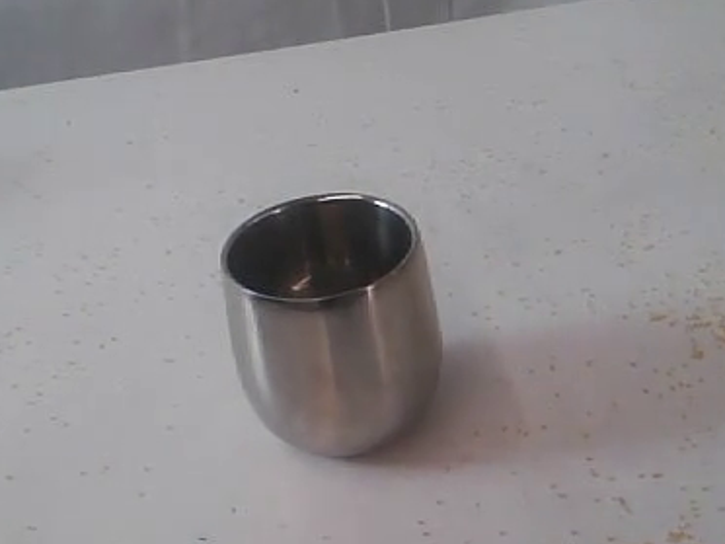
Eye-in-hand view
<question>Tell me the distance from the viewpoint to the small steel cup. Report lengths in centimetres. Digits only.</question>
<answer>30.4</answer>
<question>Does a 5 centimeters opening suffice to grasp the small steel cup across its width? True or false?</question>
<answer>False</answer>
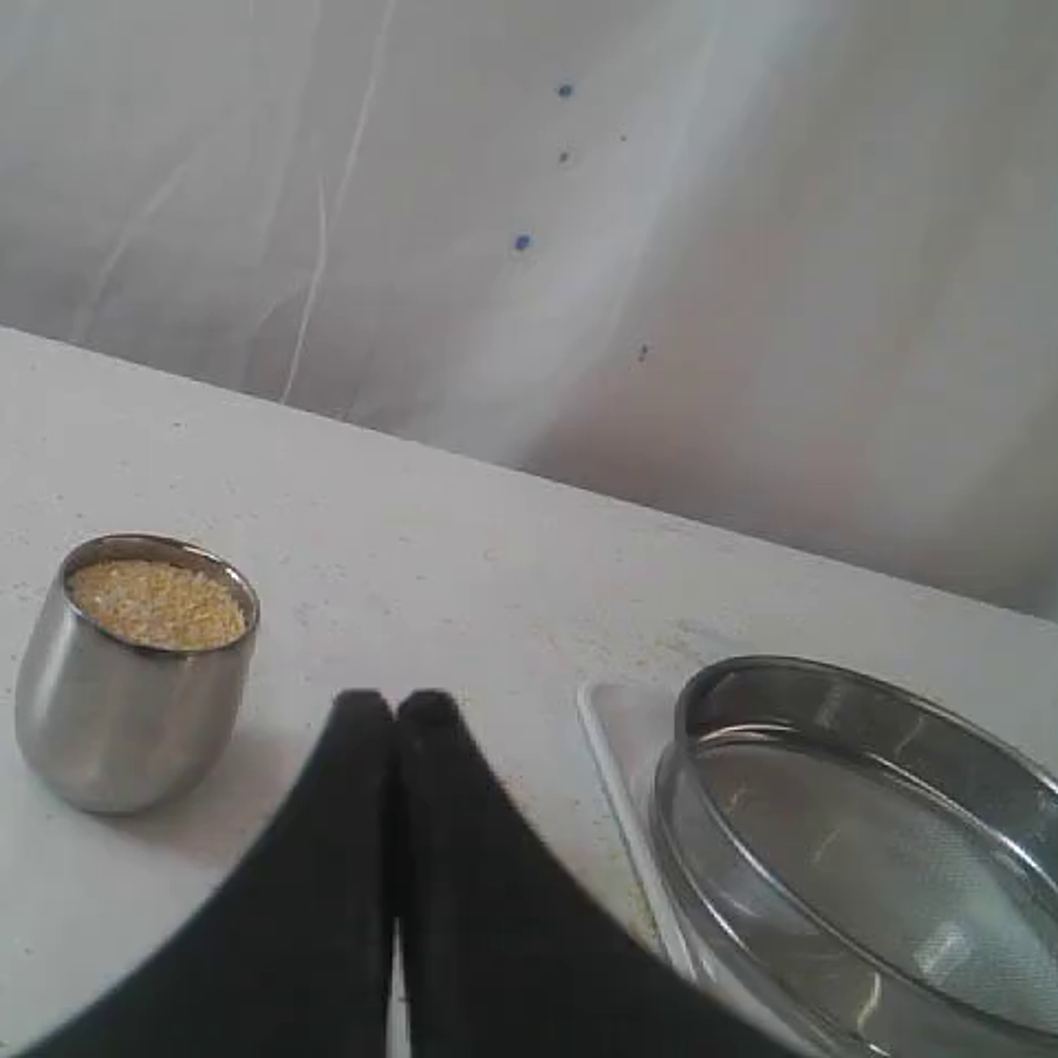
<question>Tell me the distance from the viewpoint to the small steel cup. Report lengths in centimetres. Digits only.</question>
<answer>32.9</answer>
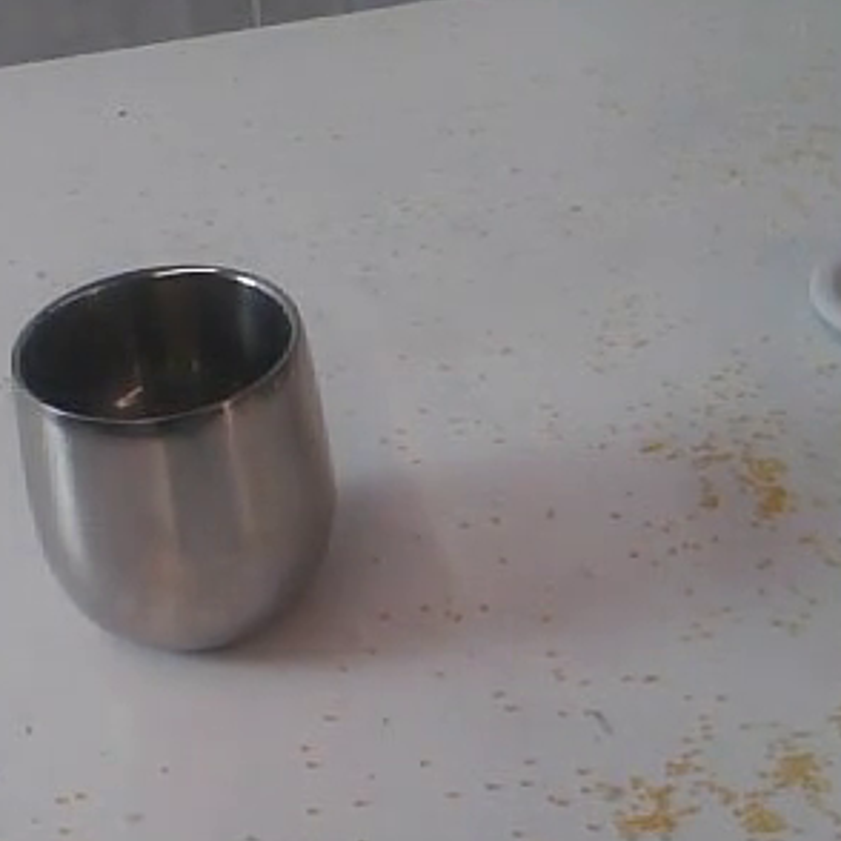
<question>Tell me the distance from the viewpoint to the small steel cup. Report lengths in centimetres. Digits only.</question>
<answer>30.7</answer>
